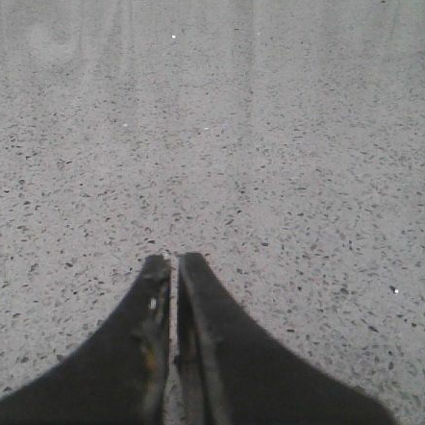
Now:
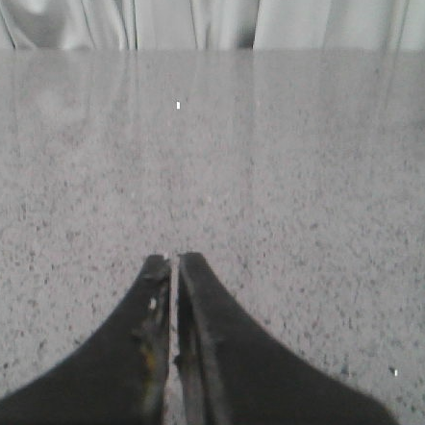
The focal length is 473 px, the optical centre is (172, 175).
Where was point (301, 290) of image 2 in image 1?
[300, 215]
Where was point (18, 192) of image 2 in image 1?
[6, 122]
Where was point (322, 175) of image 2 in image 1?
[324, 104]
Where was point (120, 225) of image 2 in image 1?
[113, 154]
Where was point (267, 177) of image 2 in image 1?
[267, 106]
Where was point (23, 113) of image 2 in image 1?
[10, 45]
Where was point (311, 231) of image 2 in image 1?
[311, 157]
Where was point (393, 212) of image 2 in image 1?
[397, 139]
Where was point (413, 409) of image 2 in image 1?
[415, 326]
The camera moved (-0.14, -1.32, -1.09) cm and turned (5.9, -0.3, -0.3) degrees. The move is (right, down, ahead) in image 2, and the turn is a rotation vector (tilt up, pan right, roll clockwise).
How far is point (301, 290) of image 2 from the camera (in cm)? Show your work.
Same point in image 1: (300, 215)
Lens distortion: small
With the camera's turn undone = (300, 215) rotated by (-5.9, 0.3, 0.3) degrees = (304, 265)
Parallax in y = 265 - 290 = -25 px
Pixels from centre = 265 - 175 = 90 px
Depth = (focal length × move down - pixels from centre × move ahead) / parallax = (473 × (-1.32) - 90 × (-1.09)) / (-25) = (-624.36 - (-98.1)) / (-25) = -526.26 / (-25) = 21.1 cm
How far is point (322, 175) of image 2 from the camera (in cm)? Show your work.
Same point in image 1: (324, 104)
Lens distortion: small
With the camera's turn undone = (324, 104) rotated by (-5.9, 0.3, 0.3) degrees = (325, 154)
Parallax in y = 154 - 175 = -21 px
Pixels from centre = 154 - 175 = -21 px
Depth = (focal length × move down - pixels from centre × move ahead) / parallax = (473 × (-1.32) - (-21) × (-1.09)) / (-21) = (-624.36 - 22.89) / (-21) = -647.25 / (-21) = 30.8 cm
